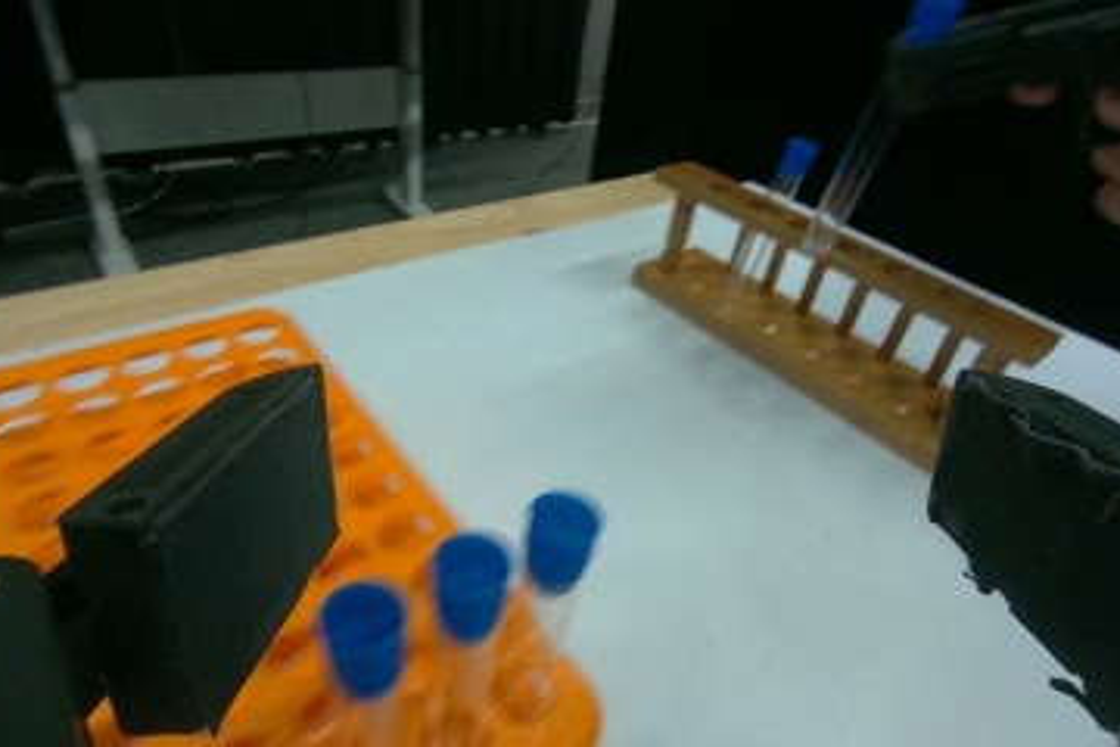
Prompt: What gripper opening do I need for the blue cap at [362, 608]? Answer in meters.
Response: 0.013 meters

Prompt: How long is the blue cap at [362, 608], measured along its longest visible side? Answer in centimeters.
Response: 2.1 centimeters

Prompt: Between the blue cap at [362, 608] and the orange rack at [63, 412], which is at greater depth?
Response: The orange rack

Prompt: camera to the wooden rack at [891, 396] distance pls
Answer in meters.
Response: 0.387 meters

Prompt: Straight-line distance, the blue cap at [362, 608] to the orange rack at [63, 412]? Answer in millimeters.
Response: 197 millimeters

